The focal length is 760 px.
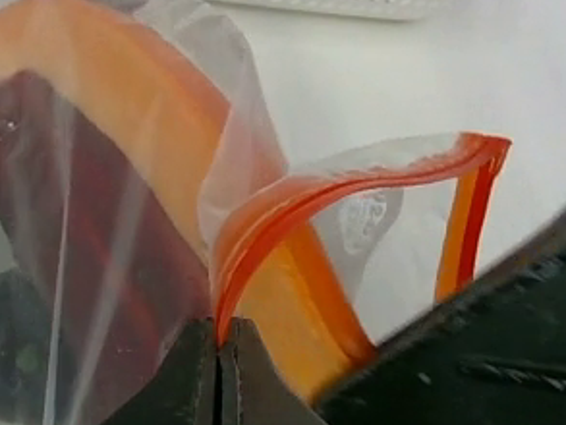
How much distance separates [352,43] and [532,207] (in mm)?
145

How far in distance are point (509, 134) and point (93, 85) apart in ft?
1.062

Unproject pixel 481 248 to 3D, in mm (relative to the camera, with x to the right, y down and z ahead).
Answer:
(110, 20, 430)

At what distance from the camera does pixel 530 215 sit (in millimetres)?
459

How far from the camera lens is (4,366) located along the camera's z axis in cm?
27.6

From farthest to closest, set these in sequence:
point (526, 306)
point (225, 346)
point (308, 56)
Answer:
point (308, 56) > point (526, 306) > point (225, 346)

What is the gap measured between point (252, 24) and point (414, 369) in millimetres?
289

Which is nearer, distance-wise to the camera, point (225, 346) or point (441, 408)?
point (225, 346)

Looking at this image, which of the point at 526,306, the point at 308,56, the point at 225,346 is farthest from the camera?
the point at 308,56

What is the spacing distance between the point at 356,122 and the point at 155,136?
0.231 m

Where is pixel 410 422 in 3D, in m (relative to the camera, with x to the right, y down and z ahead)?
(0.028, 0.046, 0.166)

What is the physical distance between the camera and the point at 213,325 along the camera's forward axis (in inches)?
5.46

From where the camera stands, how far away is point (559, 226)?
16.0 cm

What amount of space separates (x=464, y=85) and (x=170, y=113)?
0.311 metres

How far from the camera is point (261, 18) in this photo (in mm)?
421

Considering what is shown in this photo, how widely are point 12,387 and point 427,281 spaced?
0.721ft

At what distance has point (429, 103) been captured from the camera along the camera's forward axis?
45.9 cm

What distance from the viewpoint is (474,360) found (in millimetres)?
162

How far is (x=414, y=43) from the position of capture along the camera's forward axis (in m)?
0.475

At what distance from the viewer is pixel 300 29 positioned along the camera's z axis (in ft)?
1.415

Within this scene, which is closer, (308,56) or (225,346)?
(225,346)

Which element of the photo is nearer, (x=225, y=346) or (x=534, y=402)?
(x=225, y=346)

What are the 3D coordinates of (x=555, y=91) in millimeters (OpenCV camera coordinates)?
(180, -80, 523)
